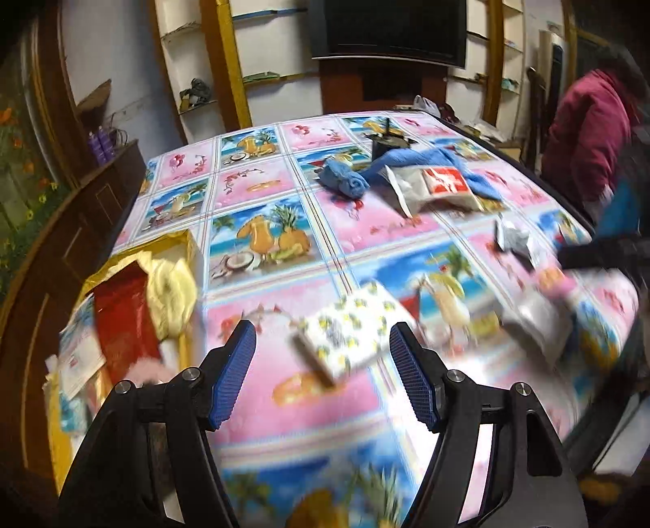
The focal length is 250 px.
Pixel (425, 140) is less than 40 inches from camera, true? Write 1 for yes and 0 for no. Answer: 1
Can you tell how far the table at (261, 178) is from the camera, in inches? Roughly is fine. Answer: About 15 inches
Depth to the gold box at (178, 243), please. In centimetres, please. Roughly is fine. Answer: About 23 centimetres
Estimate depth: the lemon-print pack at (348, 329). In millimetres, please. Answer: About 172 millimetres
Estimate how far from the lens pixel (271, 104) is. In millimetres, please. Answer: About 1298 millimetres
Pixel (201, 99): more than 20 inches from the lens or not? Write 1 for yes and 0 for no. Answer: 1
